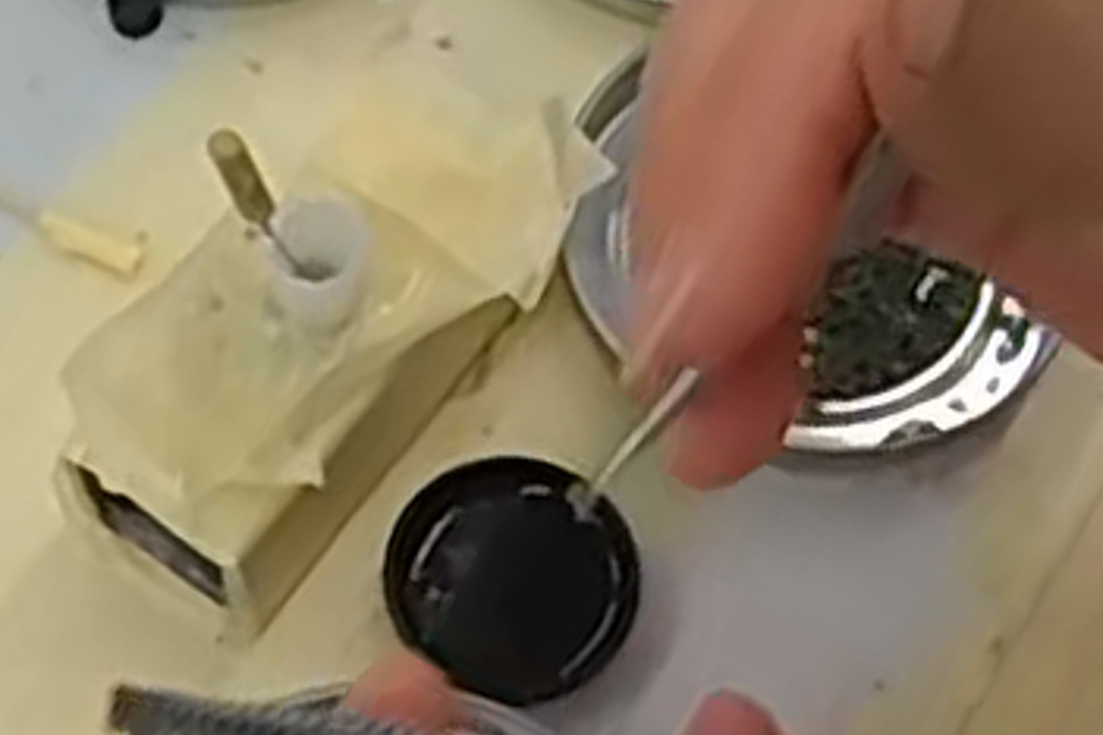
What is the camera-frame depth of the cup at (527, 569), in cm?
28.4
